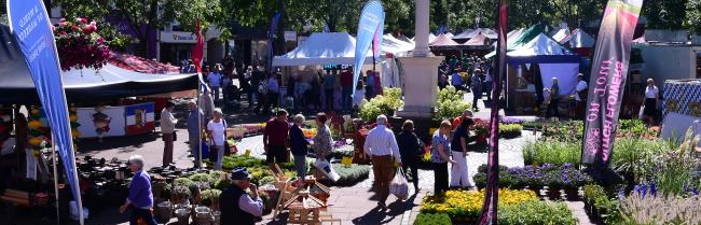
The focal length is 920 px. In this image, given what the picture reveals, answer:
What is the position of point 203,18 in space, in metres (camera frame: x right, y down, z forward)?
(-5.34, -3.41, 33.45)

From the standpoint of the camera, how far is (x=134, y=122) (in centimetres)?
2378

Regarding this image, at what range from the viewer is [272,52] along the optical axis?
38838 millimetres

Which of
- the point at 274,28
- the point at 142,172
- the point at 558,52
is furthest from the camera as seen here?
the point at 274,28

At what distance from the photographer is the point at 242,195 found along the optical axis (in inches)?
340

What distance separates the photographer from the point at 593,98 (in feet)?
42.9

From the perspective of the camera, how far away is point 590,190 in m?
13.2

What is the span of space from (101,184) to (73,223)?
4.31ft

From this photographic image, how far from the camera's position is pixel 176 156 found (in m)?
20.5

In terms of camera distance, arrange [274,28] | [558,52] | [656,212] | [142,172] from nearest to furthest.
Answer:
[656,212], [142,172], [558,52], [274,28]

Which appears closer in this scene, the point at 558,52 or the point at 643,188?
the point at 643,188

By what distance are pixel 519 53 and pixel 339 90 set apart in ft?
21.3

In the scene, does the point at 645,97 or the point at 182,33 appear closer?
the point at 645,97

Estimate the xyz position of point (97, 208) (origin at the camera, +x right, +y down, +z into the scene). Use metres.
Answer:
(-3.87, 1.47, 14.14)

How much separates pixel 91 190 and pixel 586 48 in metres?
24.8

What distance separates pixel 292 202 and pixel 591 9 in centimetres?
3699

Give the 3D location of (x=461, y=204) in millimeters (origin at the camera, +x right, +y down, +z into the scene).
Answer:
(1566, 1298, 12957)

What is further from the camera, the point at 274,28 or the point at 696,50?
the point at 274,28

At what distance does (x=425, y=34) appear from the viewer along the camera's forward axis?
70.7 feet

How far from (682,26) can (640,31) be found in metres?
10.0

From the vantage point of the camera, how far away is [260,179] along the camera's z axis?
15.5m

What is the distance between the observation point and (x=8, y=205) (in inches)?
503

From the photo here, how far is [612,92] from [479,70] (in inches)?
966
